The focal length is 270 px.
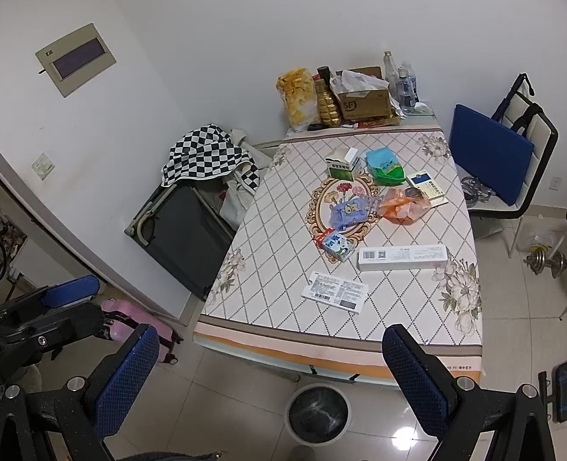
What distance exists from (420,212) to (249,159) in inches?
40.60

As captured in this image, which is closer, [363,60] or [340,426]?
[340,426]

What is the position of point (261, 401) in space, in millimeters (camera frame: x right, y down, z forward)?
(-101, 846, 1122)

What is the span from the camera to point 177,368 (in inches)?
54.84

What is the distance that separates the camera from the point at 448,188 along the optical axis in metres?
0.702

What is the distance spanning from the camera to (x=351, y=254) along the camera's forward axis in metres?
0.676

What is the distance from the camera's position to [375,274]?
61.2 centimetres

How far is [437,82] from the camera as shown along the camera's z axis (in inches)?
37.55

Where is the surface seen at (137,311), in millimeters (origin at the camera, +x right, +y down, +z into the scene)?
(-801, 437, 1260)

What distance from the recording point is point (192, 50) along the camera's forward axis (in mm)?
1148

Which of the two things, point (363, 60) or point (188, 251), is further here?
point (188, 251)

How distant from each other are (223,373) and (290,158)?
115.9 cm

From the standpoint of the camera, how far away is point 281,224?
83.5 centimetres

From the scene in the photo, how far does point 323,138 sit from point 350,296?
0.745m

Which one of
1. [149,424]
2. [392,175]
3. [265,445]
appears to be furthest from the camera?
[149,424]

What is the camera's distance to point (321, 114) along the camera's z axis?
43.80 inches

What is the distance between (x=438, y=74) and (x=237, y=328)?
1.314m

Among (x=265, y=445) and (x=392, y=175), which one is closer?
(x=392, y=175)

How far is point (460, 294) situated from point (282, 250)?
1.619 feet

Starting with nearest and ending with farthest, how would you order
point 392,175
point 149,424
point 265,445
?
point 392,175, point 265,445, point 149,424

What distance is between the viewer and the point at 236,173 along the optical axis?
144.8 centimetres

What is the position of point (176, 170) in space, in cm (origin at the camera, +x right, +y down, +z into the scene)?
(-59.9, -34.6, 139.7)

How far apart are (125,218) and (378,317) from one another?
1.268m
